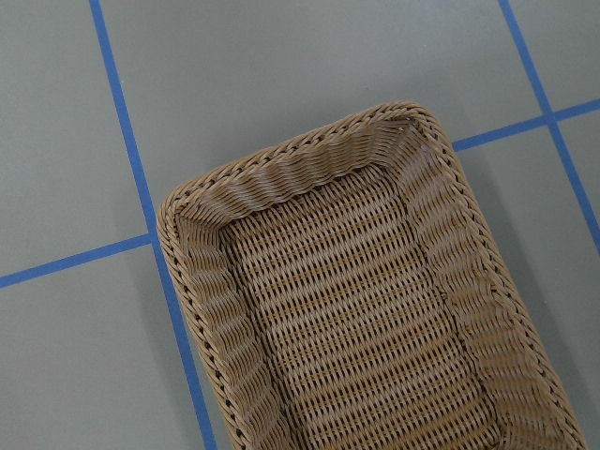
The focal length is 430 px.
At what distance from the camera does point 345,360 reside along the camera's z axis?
38.3 cm

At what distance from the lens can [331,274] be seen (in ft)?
1.290

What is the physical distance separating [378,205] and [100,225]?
0.861ft

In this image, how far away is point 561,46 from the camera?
441 mm

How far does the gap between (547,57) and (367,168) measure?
224mm

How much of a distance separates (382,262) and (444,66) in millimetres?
211

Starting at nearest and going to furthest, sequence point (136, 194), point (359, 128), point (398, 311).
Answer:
point (359, 128) < point (398, 311) < point (136, 194)

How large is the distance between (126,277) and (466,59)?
0.396 metres

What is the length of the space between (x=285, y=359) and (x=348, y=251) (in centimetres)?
11.1

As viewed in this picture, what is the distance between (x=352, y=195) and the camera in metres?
0.404

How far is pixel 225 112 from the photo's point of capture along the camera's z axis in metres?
0.430

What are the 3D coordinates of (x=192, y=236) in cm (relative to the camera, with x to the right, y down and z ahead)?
(-9.1, 0.8, 37.0)

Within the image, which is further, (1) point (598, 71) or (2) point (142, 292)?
(1) point (598, 71)

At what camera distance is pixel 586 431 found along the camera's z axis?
0.385 m

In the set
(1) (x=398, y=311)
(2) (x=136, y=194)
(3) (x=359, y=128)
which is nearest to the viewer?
(3) (x=359, y=128)

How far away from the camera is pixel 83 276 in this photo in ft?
1.334

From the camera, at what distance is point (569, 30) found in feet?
1.454

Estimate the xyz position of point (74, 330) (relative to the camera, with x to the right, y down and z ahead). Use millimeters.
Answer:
(-207, 95, 399)

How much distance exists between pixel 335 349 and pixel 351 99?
0.240 metres

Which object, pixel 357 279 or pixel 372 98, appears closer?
pixel 357 279

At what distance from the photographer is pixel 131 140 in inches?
16.77

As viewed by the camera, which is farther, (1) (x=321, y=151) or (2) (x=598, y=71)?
(2) (x=598, y=71)

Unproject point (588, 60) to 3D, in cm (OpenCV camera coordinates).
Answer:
(29.2, -16.9, 43.9)
